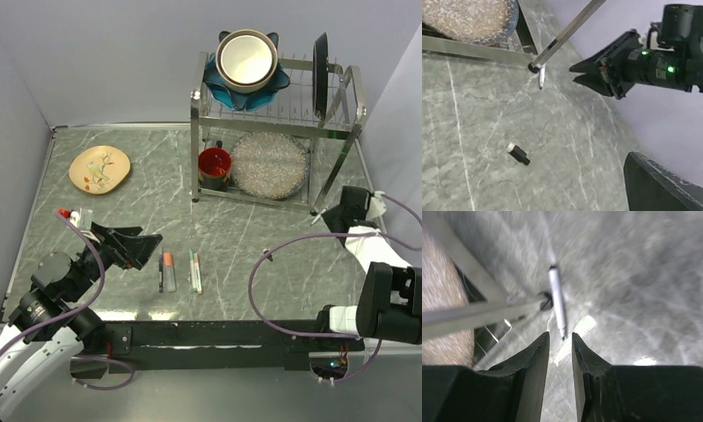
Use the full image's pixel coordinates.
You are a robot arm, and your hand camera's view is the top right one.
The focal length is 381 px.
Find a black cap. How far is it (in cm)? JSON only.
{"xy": [519, 154], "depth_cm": 55.4}
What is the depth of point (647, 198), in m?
0.119
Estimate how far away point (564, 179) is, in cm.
60.2
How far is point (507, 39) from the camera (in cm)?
64.5
